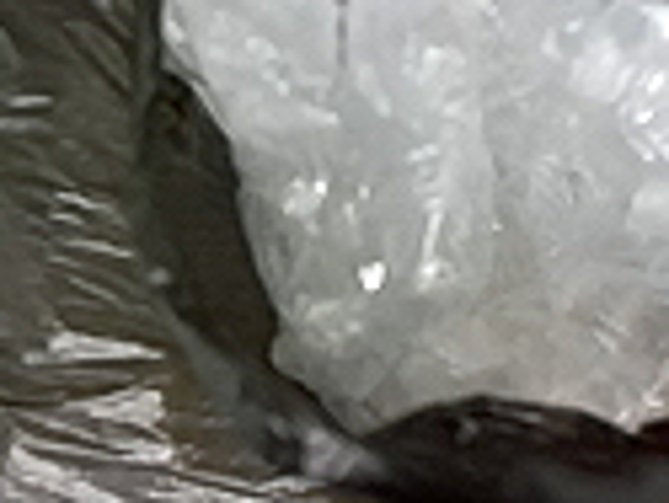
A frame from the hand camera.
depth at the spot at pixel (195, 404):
14.2cm
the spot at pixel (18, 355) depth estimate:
14.2cm
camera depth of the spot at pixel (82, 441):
13.9cm
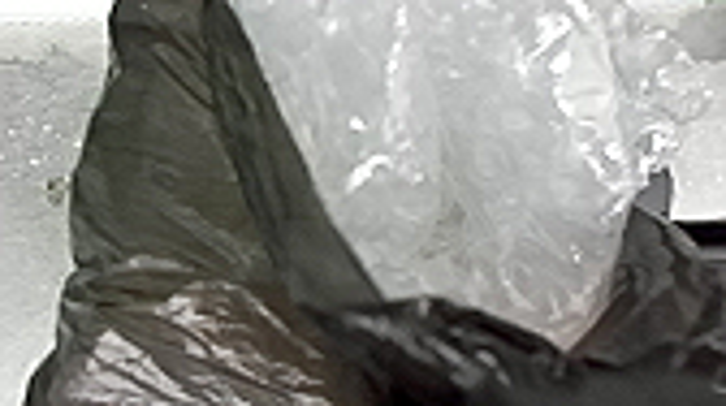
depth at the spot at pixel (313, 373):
14.3cm
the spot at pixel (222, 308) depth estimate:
14.9cm
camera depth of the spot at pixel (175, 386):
14.5cm
